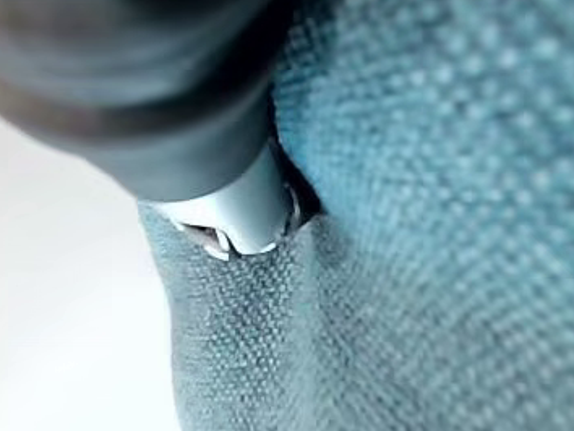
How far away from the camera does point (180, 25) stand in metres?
0.063

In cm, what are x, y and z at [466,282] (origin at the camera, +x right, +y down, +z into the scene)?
(2.6, 0.9, 7.3)

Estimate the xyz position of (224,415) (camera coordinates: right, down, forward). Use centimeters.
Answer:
(-1.4, 4.6, 12.4)

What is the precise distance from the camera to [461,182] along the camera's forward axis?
65mm

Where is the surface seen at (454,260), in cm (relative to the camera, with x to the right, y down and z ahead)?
(2.4, 0.6, 7.3)

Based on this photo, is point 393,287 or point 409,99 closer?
point 409,99

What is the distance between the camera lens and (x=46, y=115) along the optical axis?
0.077 m

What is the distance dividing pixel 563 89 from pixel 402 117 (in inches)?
0.77

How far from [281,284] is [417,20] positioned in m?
0.065

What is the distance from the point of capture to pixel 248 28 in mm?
67

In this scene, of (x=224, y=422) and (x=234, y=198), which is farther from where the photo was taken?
(x=224, y=422)

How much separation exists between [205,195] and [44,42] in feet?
0.119

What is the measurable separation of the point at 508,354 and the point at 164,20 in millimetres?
63

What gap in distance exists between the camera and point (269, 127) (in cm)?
8.4

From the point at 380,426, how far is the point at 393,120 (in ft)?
0.187

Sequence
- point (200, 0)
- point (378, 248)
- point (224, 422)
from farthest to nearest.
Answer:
point (224, 422)
point (378, 248)
point (200, 0)

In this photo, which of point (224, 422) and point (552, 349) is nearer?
point (552, 349)

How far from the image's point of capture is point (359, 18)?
6.5 cm

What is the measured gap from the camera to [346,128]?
3.00 inches

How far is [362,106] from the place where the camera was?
0.235 ft

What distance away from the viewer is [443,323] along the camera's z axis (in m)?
0.079

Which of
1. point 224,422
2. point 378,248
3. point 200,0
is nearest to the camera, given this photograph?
point 200,0
